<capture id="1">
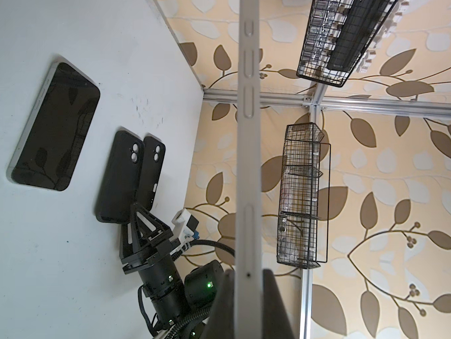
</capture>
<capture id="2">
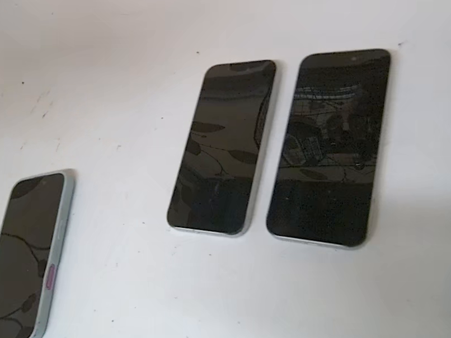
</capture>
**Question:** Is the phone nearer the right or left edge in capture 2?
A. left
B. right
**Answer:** B

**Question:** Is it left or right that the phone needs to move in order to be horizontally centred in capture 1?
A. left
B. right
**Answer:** B

